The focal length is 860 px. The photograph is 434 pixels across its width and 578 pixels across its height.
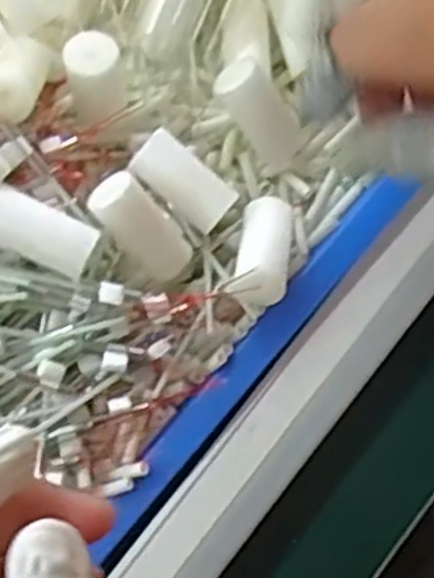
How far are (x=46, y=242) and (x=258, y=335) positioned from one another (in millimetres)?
94

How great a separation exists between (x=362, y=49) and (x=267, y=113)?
0.307 ft

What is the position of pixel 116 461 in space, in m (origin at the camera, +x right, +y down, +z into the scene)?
(-0.039, 0.067, 0.329)

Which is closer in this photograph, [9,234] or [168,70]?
[9,234]

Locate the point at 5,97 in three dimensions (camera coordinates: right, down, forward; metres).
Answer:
(-0.075, -0.068, 0.309)

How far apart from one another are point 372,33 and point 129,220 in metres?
0.105

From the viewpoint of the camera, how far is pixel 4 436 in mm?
223

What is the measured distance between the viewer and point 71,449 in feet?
1.041

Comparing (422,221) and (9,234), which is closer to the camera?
(9,234)

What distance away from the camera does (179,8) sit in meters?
0.355

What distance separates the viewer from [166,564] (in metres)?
0.332

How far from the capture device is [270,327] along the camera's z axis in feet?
1.131

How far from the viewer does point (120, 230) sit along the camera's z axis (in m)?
0.315

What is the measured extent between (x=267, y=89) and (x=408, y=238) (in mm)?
83

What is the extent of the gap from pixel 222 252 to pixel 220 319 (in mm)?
29

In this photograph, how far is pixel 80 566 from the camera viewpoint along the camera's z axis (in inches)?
8.26

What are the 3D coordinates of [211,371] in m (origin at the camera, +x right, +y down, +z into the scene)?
(-0.002, 0.032, 0.337)

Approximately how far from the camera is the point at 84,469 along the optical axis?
32.3 cm

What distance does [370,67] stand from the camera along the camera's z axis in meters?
0.266

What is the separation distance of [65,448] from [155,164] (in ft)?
0.368
